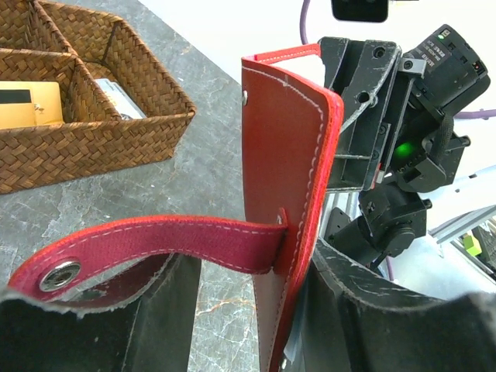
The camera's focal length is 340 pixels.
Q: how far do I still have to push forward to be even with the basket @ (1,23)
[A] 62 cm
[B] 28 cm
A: B
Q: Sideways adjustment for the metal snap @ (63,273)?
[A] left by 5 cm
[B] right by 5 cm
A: A
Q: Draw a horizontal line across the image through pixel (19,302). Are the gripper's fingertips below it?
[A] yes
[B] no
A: B
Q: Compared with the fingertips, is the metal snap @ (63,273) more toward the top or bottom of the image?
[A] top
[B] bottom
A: B
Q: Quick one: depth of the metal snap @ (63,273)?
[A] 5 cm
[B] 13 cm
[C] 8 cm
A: C
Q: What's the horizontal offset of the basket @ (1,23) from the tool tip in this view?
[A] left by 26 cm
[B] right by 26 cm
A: A
